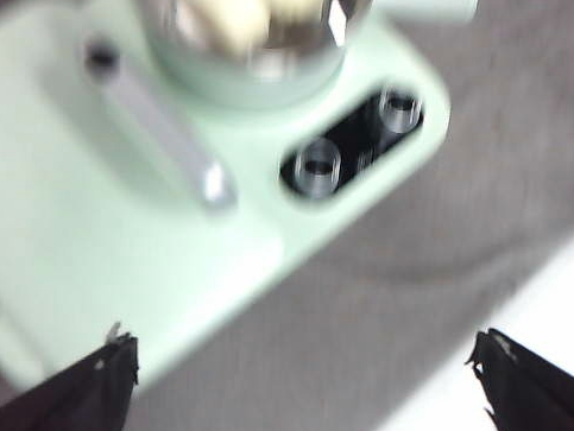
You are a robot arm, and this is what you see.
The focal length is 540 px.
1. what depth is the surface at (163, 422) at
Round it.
I'd estimate 16 inches.
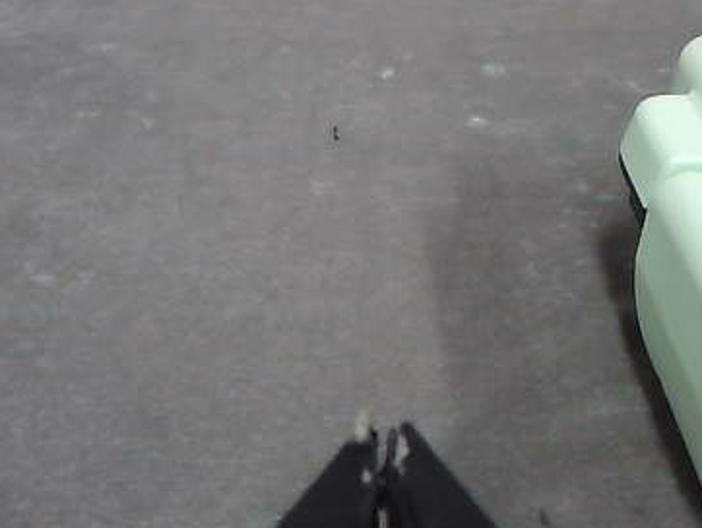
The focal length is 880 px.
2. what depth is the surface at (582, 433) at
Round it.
I'd estimate 11 inches.
